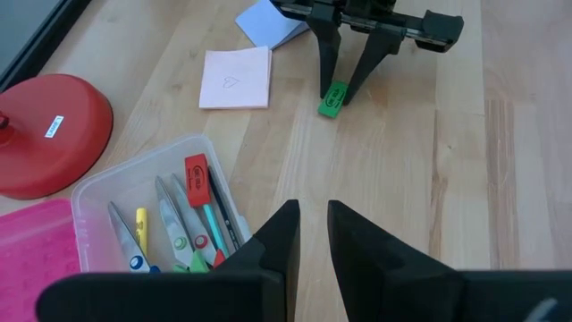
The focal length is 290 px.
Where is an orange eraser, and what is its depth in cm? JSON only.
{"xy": [195, 162], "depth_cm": 27.3}
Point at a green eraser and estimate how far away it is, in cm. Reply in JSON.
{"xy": [331, 105], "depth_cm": 30.0}
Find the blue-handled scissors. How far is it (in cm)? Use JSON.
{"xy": [130, 249], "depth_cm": 24.5}
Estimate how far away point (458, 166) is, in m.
0.267
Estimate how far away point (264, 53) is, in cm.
32.9
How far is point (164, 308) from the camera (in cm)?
3.7
